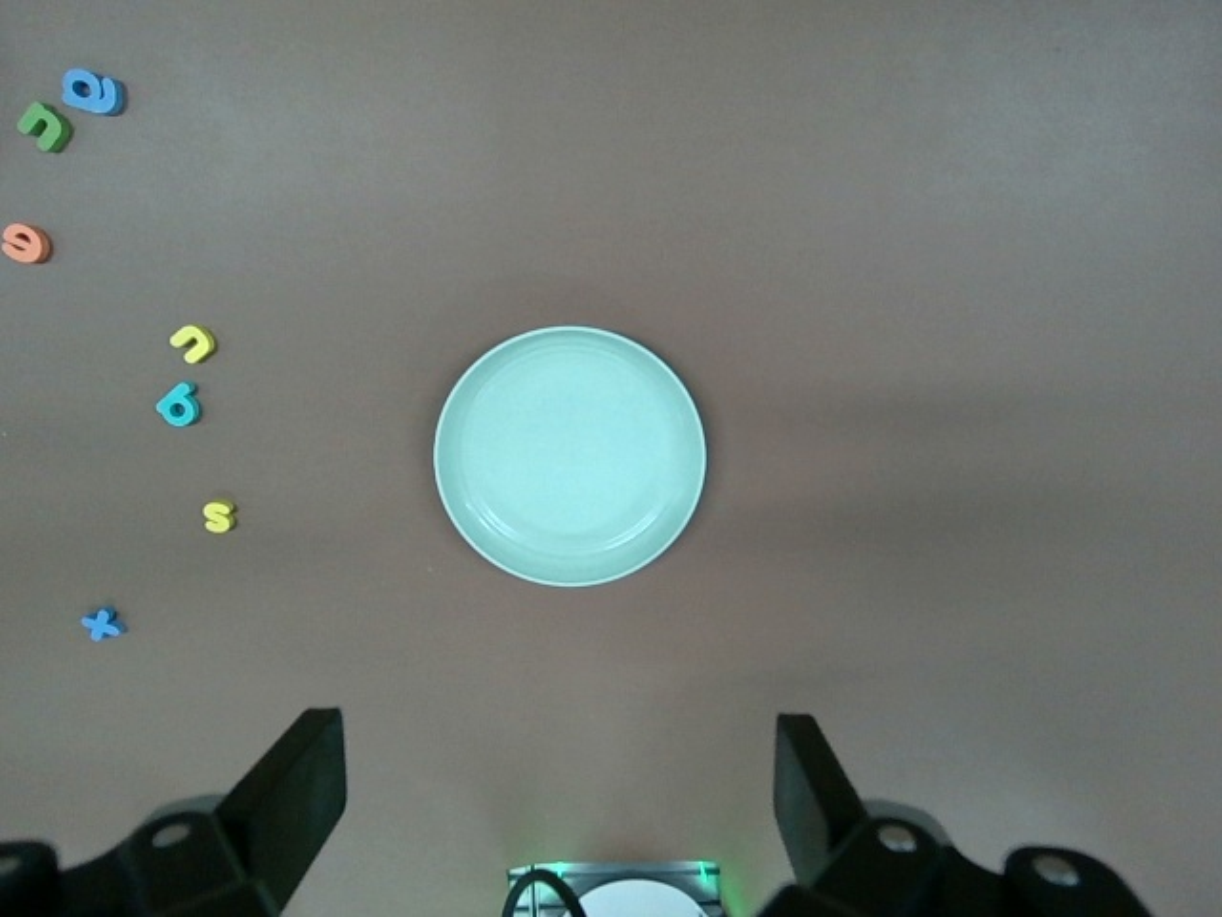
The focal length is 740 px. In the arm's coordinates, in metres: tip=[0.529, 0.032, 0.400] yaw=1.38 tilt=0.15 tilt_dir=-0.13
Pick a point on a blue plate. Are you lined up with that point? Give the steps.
Blue plate: at (569, 434)
Where the gripper would land: (590, 400)
Gap right in the image ≈ -0.016 m
Gap up in the image ≈ -0.027 m
Image right, in the arm's axes = (cos(yaw), sin(yaw)) = (cos(1.38), sin(1.38)) = (0.190, 0.982)
Image up, in the arm's axes = (-sin(yaw), cos(yaw)) = (-0.982, 0.190)
Move = gap right * image right + gap up * image up = -0.016 * (0.190, 0.982) + (-0.027) * (-0.982, 0.190) = (0.023, -0.021) m
New position = tip + move = (0.529, 0.032) + (0.023, -0.021) = (0.552, 0.011) m
Distance to move = sqrt(0.023^2 + (-0.021)^2) = 0.031 m
Lined up (within 0.02 m)? 0.031 >= 0.02, so no
